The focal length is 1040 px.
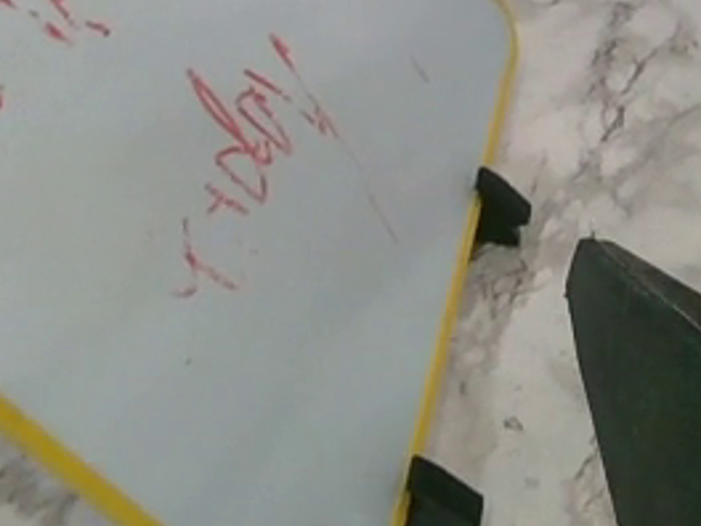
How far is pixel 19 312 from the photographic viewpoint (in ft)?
0.884

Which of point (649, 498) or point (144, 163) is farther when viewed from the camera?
point (144, 163)

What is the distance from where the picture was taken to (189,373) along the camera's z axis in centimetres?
31.0

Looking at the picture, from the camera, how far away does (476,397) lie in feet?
1.411

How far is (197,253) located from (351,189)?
89 mm

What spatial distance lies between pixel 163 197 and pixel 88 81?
42 mm

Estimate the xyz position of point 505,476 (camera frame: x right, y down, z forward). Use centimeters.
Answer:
(5.8, 7.9, 40.7)

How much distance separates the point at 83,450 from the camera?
276 mm

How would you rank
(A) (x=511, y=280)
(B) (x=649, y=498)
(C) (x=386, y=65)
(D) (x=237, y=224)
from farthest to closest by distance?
(A) (x=511, y=280) > (C) (x=386, y=65) > (D) (x=237, y=224) > (B) (x=649, y=498)

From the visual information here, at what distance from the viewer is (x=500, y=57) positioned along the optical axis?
1.714 ft

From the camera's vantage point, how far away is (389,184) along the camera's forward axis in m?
0.415

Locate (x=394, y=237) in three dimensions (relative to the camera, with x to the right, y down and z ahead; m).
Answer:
(0.017, -0.011, 0.409)

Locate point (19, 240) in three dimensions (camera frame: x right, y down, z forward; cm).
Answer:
(-8.8, -0.6, 27.4)

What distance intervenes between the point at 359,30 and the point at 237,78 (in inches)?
3.44

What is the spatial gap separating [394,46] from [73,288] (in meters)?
0.212

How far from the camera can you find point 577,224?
49.3 centimetres

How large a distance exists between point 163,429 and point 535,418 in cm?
17.8

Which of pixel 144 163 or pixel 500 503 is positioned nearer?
pixel 144 163

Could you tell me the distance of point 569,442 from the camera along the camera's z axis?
16.40 inches

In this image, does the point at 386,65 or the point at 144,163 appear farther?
the point at 386,65

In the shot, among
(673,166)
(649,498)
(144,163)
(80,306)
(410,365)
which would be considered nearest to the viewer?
(649,498)

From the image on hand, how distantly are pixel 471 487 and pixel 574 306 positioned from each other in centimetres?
26.2

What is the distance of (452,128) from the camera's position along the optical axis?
467 millimetres
